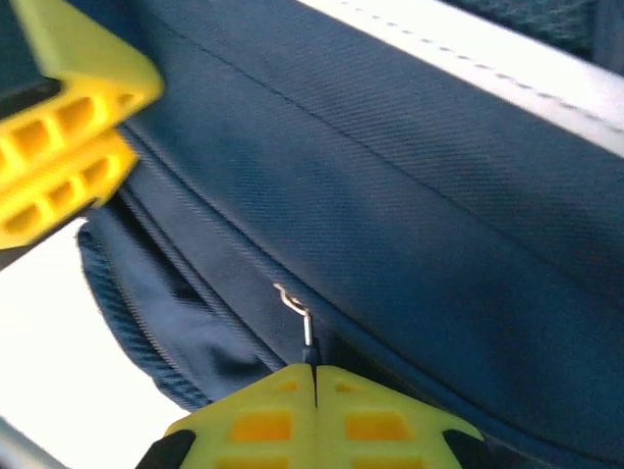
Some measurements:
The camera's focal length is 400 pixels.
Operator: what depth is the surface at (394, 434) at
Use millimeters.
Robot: Approx. 68 millimeters
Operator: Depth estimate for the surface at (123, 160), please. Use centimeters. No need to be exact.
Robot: Approx. 12 centimeters
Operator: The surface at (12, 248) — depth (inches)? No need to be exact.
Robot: Approx. 4 inches
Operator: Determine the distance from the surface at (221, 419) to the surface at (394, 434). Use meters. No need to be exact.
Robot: Approx. 0.03 meters
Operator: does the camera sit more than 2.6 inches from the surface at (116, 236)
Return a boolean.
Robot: True
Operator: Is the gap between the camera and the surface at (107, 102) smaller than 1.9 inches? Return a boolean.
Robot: False
